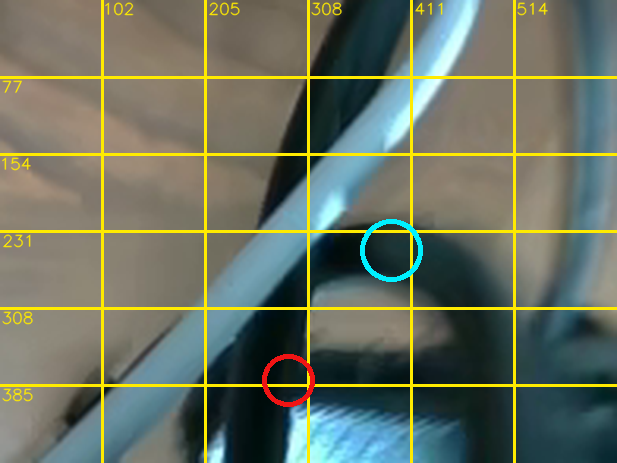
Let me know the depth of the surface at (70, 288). about 273 mm
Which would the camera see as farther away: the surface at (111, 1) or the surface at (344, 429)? the surface at (111, 1)
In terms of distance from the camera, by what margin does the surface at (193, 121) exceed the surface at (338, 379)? about 157 mm
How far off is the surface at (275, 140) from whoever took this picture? about 346 mm
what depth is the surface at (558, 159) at about 850 mm
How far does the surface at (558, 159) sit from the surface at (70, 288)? about 639 mm
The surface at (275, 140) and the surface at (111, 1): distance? about 128 mm
